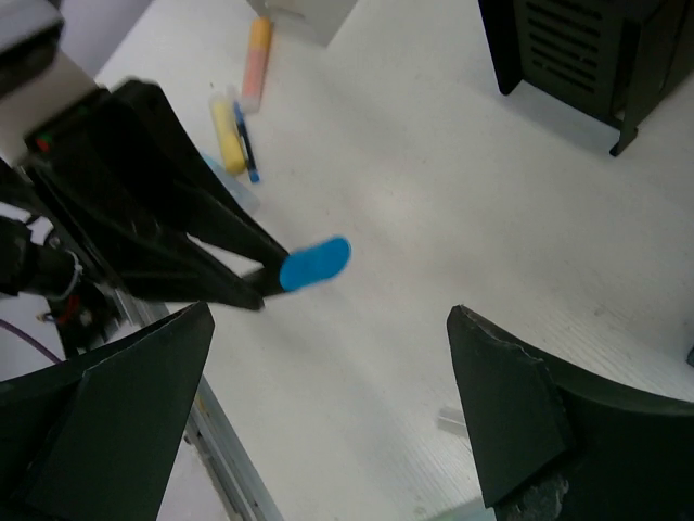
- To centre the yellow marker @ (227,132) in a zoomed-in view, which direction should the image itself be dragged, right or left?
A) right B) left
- A) right
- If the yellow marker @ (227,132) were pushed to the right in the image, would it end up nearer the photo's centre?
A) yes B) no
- A) yes
